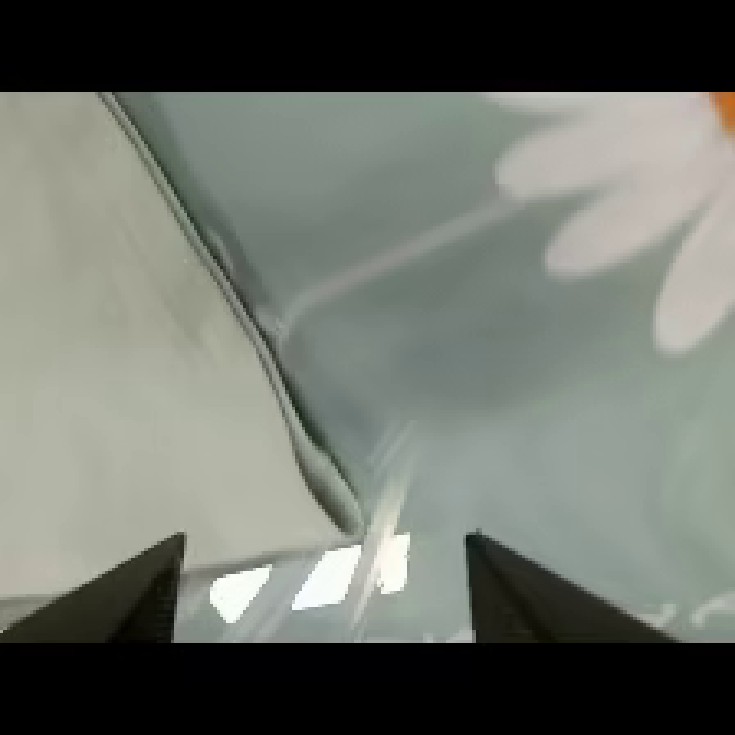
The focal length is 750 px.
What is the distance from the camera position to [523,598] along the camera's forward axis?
0.513 ft

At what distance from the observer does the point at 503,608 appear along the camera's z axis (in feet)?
0.550

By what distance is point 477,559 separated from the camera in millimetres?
185

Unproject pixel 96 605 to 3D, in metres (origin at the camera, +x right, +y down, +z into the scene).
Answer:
(-0.043, 0.038, 0.146)

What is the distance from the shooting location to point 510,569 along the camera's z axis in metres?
0.168

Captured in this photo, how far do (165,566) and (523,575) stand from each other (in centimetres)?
8.1

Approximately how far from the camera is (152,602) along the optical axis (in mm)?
165

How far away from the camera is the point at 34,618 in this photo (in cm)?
14.0

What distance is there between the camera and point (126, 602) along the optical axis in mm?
151

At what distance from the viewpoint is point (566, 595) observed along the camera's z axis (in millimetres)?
153

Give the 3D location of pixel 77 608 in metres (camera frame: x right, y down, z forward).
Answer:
(-0.046, 0.038, 0.144)

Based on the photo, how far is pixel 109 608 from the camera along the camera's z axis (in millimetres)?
145

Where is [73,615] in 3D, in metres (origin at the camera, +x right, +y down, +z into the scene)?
(-0.046, 0.039, 0.141)
